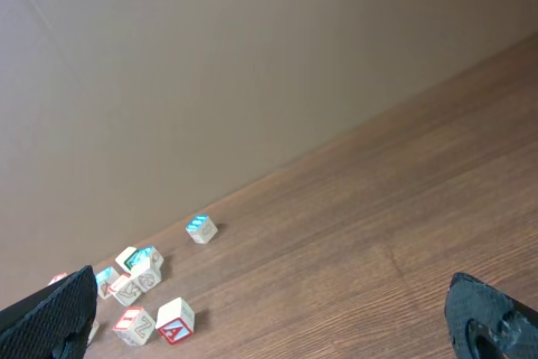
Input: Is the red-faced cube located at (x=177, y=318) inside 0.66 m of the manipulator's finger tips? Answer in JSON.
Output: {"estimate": true}
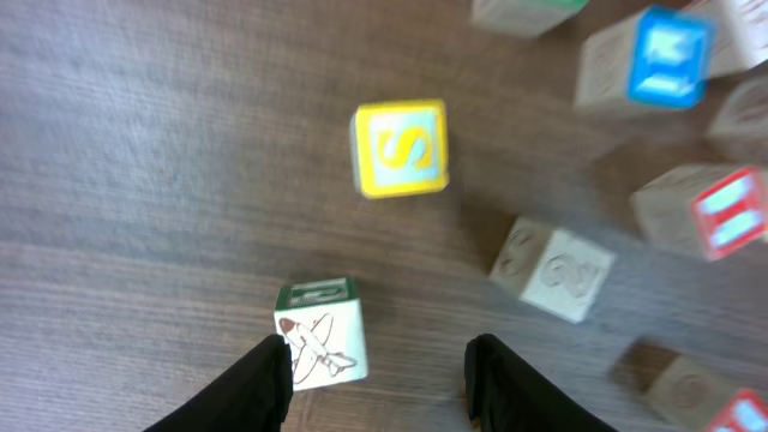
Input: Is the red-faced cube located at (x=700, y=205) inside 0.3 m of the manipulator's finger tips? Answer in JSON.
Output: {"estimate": true}
